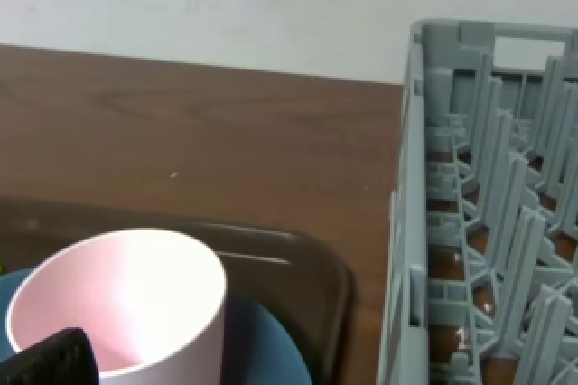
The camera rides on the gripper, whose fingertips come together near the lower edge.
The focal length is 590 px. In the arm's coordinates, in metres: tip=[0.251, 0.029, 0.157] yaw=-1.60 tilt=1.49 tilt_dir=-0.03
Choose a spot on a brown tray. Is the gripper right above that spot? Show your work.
Brown tray: pixel (286, 272)
Spot straight below the gripper: below the picture
Error right in the picture ≈ -0.048 m
Error up in the picture ≈ 0.214 m
Picture right, in the arm's axes = (cos(yaw), sin(yaw)) = (cos(-1.60), sin(-1.60)) = (-0.029, -1.000)
Picture up, in the arm's axes = (-sin(yaw), cos(yaw)) = (1.000, -0.029)
Move = error right × picture right + error up × picture up = -0.048 × (-0.029, -1.000) + 0.214 × (1.000, -0.029) = (0.215, 0.042) m
Target = tip + move = (0.251, 0.029) + (0.215, 0.042) = (0.466, 0.071) m
Distance to move = √(0.215² + 0.042²) = 0.219 m
Lined up (within 0.02 m)? 0.219 ≥ 0.02, so no
